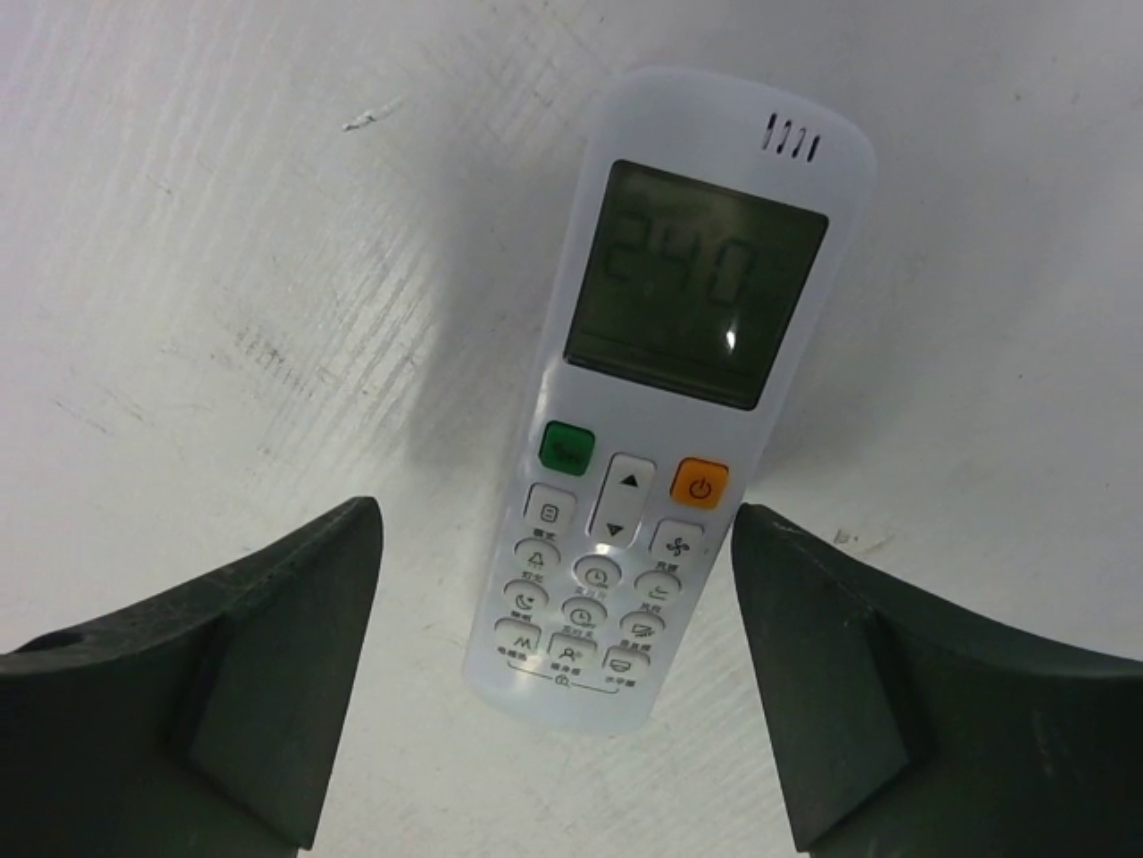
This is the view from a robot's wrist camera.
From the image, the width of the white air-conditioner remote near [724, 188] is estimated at 4.5 cm.
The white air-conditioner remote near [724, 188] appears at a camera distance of 11.3 cm.
